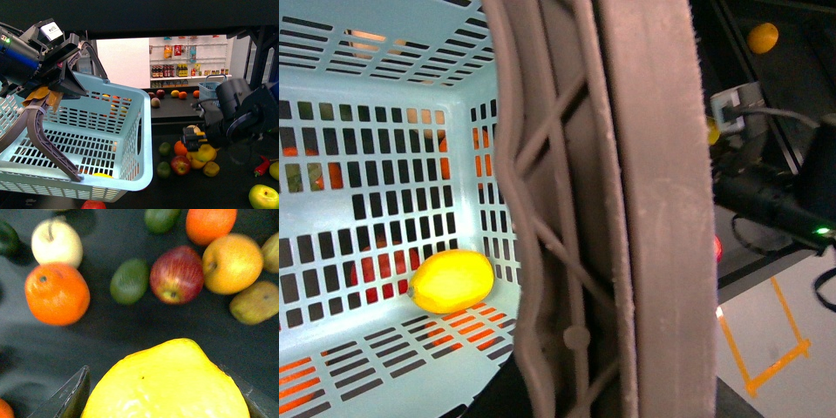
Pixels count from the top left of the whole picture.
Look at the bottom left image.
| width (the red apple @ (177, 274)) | 7.9 centimetres |
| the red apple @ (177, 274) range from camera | 28.1 centimetres |
